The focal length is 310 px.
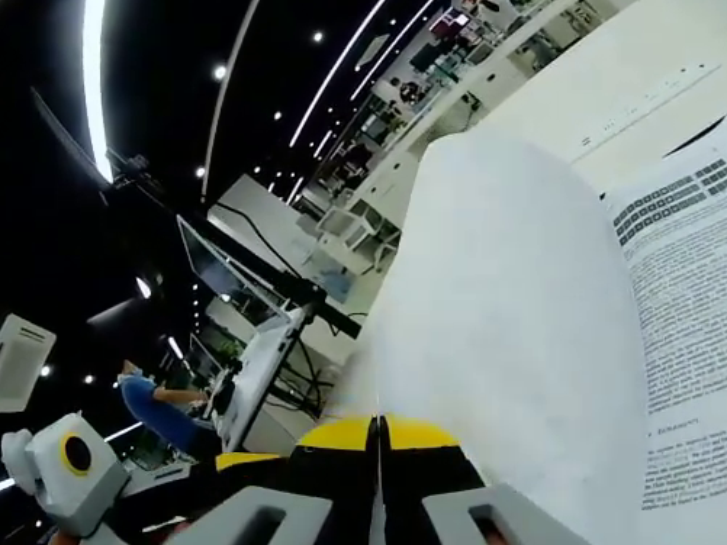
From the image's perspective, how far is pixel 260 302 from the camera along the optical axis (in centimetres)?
45.7

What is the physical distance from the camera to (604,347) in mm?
148

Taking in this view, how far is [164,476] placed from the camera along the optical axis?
149mm

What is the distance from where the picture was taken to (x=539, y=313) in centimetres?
22.4

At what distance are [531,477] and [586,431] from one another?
0.044 metres

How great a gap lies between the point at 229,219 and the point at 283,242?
37.04 inches

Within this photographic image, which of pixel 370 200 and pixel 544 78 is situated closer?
pixel 544 78

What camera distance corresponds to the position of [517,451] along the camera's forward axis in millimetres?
158

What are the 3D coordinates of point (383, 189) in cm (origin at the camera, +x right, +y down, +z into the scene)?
(18.2, -75.8, 271.4)

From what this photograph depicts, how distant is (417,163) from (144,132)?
2.782 metres

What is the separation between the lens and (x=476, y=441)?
195mm

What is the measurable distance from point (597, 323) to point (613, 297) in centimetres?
2.3

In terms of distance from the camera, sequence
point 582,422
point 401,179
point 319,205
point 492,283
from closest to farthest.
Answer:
point 582,422 < point 492,283 < point 401,179 < point 319,205

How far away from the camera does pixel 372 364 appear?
1.477 ft

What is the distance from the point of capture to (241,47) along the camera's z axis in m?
2.164

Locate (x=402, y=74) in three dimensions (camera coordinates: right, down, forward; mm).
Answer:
(723, -3815, 4984)

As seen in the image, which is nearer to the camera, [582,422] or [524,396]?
[582,422]

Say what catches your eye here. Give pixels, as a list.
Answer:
- printed page (708,308)
